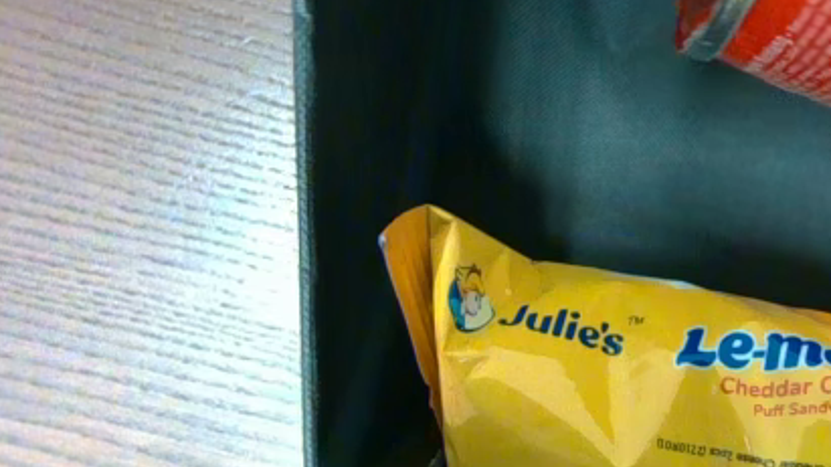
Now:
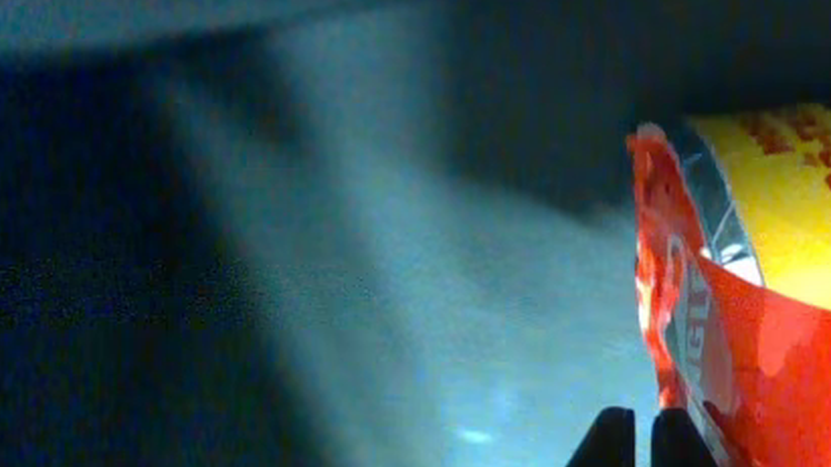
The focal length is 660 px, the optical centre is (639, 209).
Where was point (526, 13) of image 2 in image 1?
out of view
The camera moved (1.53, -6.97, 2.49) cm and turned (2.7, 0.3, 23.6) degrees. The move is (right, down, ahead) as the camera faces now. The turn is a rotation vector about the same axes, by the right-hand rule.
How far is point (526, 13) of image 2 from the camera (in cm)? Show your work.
In image 1: out of view, so can't triangulate
Depth ≈ 11.4 cm
